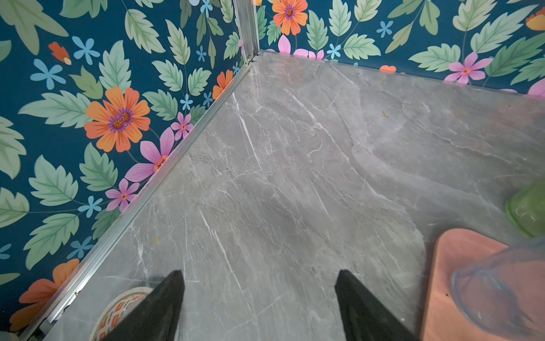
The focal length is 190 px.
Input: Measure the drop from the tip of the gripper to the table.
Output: Approximately 0.16 m
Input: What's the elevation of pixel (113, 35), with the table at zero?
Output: Approximately 0.16 m
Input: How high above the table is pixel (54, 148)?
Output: Approximately 0.10 m
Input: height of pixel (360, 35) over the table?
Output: Approximately 0.04 m
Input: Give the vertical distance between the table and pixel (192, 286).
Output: Approximately 0.00 m
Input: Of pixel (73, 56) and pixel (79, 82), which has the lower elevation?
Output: Pixel (79, 82)
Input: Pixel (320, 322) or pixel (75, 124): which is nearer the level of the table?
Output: Pixel (320, 322)
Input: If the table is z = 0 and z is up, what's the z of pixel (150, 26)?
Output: Approximately 0.14 m
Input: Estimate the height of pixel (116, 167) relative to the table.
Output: Approximately 0.02 m
